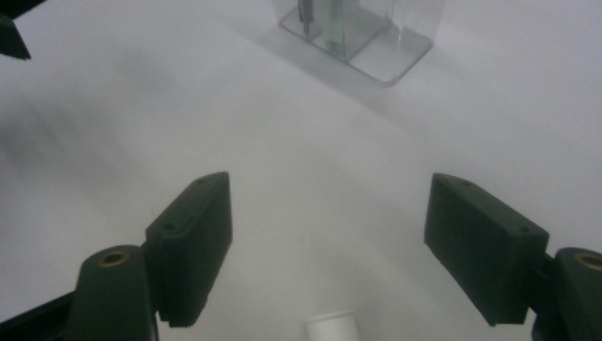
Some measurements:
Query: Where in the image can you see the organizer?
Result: column 362, row 27
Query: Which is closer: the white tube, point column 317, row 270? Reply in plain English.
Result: The white tube is in front.
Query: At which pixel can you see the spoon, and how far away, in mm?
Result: I don't see a spoon.
